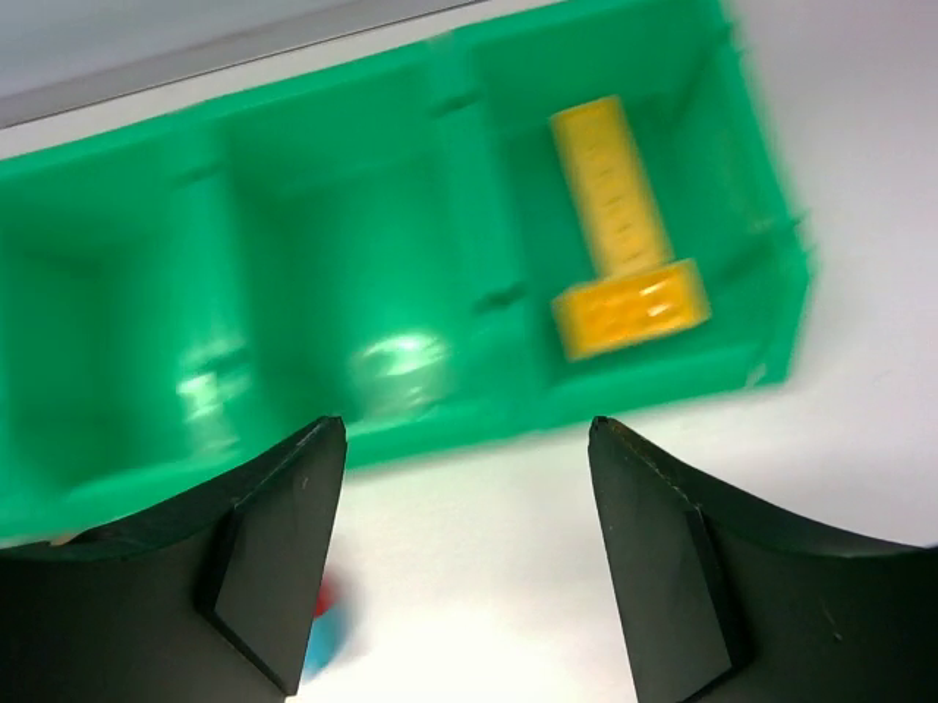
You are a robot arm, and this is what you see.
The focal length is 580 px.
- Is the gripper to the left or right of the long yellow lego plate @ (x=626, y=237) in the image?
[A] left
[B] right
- A
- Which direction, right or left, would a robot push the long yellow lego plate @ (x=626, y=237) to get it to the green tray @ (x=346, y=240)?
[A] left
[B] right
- A
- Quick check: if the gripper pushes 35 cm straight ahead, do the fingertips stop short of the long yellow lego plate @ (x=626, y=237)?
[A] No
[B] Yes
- A
